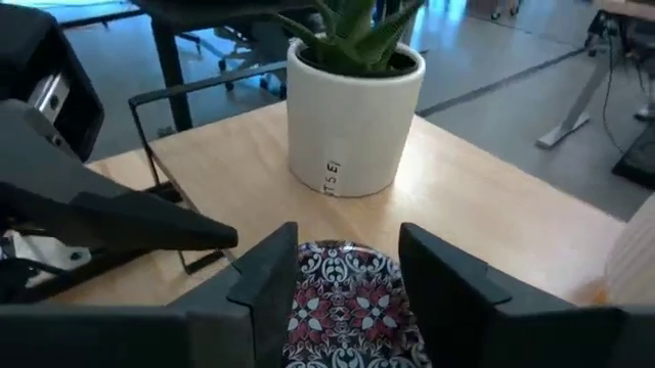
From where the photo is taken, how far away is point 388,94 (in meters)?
0.16

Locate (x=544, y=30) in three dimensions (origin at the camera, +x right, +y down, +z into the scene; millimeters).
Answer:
(2624, -1847, 3956)

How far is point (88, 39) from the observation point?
2.77 meters

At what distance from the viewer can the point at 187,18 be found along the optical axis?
39.99 inches

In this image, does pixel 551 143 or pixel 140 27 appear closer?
pixel 551 143

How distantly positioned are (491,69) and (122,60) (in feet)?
10.23

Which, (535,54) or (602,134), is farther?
(535,54)

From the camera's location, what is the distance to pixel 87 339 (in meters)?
0.03

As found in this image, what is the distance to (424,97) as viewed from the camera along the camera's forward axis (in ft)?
8.19

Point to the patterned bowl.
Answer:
(343,301)

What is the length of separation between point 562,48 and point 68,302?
475.4 centimetres

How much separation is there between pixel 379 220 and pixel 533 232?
9.0 cm

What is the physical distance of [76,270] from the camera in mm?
296

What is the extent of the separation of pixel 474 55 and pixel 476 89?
81.4cm

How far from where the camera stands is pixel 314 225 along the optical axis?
18.3cm

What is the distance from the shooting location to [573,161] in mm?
1980

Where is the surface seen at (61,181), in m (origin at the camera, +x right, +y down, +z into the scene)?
(-0.084, -0.001, 0.105)

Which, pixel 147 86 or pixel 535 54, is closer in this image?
pixel 147 86
